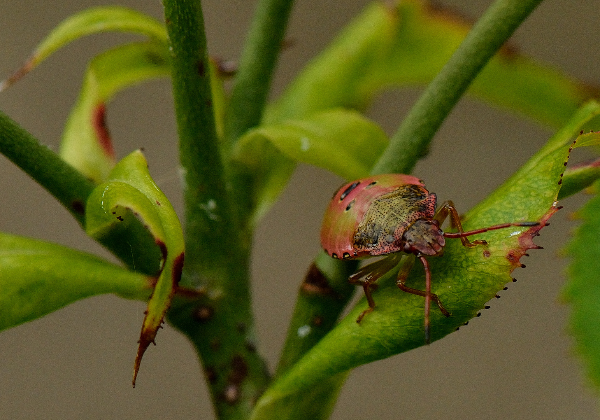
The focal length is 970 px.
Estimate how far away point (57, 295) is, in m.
0.045
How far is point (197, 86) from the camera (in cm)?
4.8
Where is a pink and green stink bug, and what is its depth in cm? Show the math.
Location: (391, 231)
Opposite edges: (324, 217), (537, 224)
Apparent span = sqrt((537 - 324)^2 + (224 - 217)^2) = 213 px
Physical span ≈ 1.2 cm
Depth = focal length * physical span / apparent span = 970 * 1.2 / 213 = 5.5 cm
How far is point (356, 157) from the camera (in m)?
0.055
